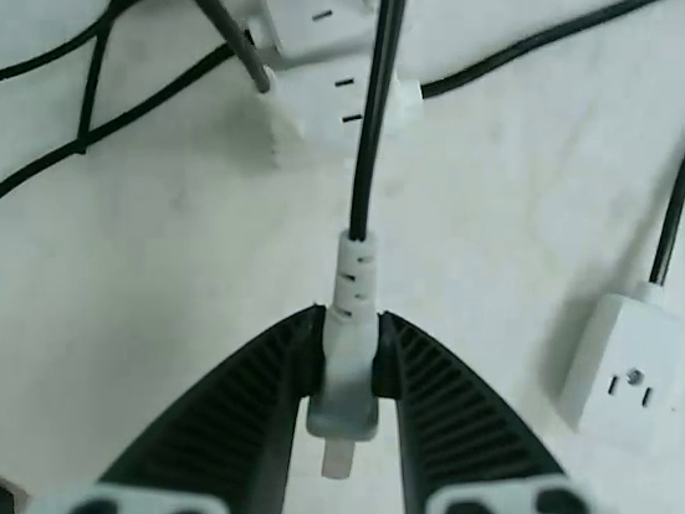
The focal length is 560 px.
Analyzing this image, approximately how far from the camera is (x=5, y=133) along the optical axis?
221 mm

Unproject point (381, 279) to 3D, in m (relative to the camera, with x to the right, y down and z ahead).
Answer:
(0.015, 0.009, 0.213)

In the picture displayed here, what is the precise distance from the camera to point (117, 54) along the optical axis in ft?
0.71

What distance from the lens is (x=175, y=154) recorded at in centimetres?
21.6

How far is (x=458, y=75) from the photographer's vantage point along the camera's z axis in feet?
0.65

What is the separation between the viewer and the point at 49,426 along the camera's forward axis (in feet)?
0.75

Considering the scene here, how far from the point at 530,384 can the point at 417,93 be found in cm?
11.6

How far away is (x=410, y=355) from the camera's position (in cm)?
11.7

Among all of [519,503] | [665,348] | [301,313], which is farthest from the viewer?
[665,348]

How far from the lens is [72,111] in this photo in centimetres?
21.8

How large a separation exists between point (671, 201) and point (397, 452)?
0.14 meters

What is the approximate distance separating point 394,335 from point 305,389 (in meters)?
0.02

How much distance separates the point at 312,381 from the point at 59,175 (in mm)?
153

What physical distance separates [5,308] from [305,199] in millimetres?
126

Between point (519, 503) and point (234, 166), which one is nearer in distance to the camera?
point (519, 503)

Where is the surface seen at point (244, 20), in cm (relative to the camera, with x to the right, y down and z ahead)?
(-3.5, -8.4, 20.2)

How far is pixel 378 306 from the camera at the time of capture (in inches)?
8.41

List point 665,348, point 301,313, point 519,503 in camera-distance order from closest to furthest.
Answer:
point 519,503, point 301,313, point 665,348

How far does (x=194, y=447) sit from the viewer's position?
90 millimetres

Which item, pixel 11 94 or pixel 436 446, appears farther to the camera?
pixel 11 94

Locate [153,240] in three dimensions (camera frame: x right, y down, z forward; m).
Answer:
(-0.072, -0.006, 0.219)

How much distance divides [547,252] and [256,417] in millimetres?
144
